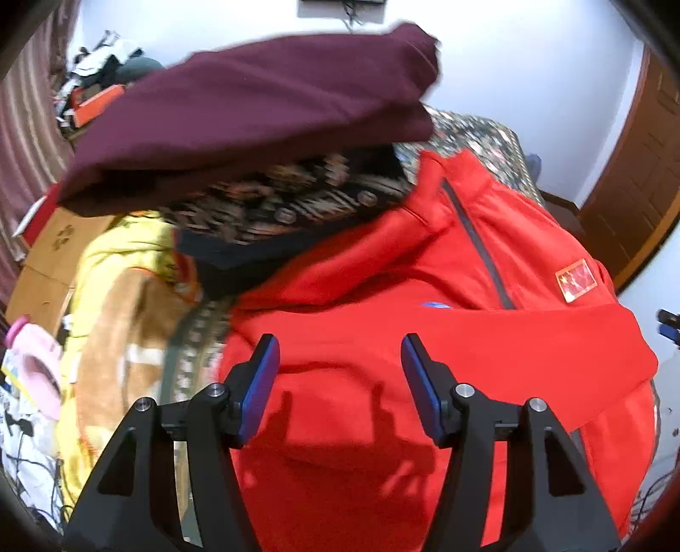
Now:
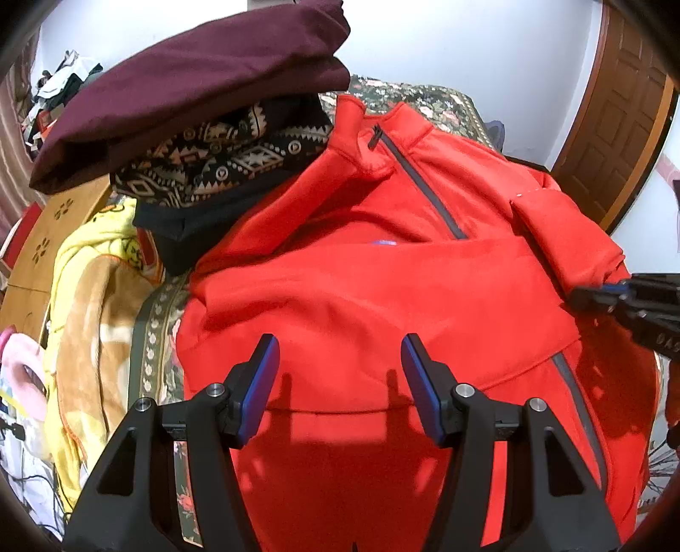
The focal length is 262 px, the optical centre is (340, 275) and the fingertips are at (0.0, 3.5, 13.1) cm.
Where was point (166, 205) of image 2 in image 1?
[216, 237]
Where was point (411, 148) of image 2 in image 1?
[472, 202]
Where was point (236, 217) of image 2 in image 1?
[291, 256]
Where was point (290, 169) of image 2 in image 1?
[358, 218]
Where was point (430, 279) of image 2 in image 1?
[478, 349]
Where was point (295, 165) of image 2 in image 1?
[363, 216]
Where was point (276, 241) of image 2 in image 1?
[332, 291]
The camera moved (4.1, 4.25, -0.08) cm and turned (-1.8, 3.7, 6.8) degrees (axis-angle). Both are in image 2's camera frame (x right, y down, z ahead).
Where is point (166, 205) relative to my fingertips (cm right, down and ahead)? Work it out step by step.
Same point in image 1: (216, 237)
Lens distortion: too large to triangulate
Estimated depth ~ 21.5 cm
Right of the camera ~ -17.6 cm
Down from the camera ~ -7.1 cm
From the fingertips = (right, down, depth) - fingertips = (-17.6, -7.1, 21.5) - (0.0, 3.5, 13.1) = (-17.6, -10.6, 8.4) cm
Would closing now pinch that exact spot? no
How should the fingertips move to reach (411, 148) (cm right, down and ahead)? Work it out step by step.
Same point in image 1: (472, 202)
Lens distortion: too large to triangulate
Estimated depth ~ 28.4 cm
Right of the camera ~ 8.7 cm
Down from the camera ~ -15.5 cm
From the fingertips = (right, down, depth) - fingertips = (8.7, -15.5, 28.4) - (0.0, 3.5, 13.1) = (8.7, -19.0, 15.3) cm
Would closing now pinch that exact spot? no
